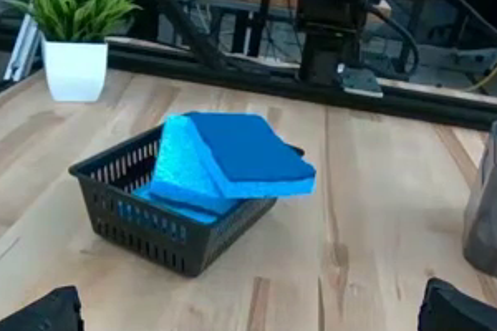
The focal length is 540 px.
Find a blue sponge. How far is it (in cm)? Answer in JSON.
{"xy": [252, 164], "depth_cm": 36.2}
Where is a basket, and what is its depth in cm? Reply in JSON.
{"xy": [183, 244], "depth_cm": 34.7}
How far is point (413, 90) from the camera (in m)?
0.765
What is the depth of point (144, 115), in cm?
61.2
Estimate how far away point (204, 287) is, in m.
0.356
